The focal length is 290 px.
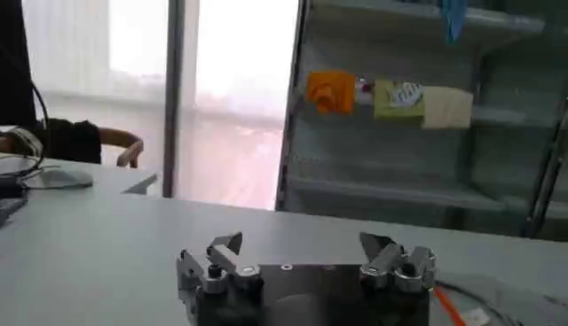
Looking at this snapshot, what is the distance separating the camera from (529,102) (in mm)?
1152

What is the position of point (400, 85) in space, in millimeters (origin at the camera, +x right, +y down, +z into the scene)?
(444, -312, 1119)

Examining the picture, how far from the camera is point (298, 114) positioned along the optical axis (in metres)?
1.500

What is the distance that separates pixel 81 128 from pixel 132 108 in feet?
1.036

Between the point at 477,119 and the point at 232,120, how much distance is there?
121.9 centimetres

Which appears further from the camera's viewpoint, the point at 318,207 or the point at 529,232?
the point at 318,207

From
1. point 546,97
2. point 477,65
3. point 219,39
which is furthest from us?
point 219,39

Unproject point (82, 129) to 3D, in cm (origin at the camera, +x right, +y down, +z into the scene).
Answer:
(-107.0, -19.5, 153.1)

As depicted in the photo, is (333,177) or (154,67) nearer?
(333,177)

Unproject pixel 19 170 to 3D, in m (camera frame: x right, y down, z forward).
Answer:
(-0.613, 0.009, 0.672)

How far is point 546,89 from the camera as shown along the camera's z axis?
3.564 feet

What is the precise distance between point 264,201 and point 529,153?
4.220 feet

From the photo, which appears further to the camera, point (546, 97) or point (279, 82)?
point (279, 82)

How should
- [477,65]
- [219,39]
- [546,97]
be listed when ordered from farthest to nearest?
[219,39] > [477,65] > [546,97]

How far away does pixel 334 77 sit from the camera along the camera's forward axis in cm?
109.6

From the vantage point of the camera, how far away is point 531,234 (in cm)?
109.2

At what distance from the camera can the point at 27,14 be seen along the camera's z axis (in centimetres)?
167.2

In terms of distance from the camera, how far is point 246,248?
1.541ft

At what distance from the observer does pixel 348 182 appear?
1219 mm

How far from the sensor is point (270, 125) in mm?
1699

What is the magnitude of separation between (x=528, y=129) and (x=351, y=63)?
803 mm

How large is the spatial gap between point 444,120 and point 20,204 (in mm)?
1264

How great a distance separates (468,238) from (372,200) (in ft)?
3.075
